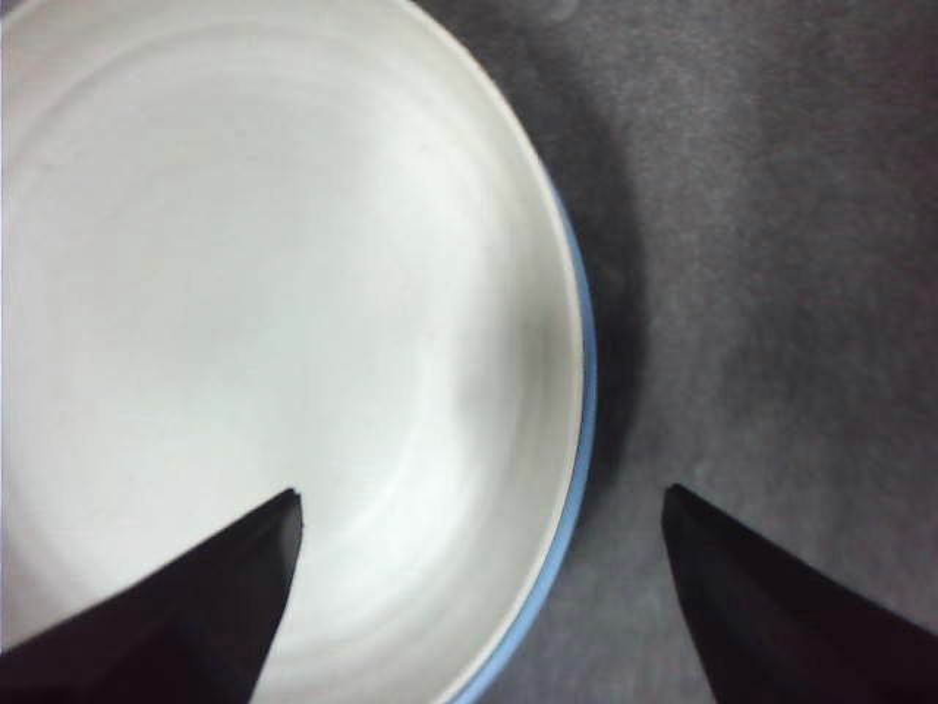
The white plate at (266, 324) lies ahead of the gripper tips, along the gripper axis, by 8.1 centimeters.
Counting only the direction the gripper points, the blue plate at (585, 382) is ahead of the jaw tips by 3.4 centimeters.
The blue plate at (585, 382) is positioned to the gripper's right.
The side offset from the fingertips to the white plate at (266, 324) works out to 6.4 centimeters left.
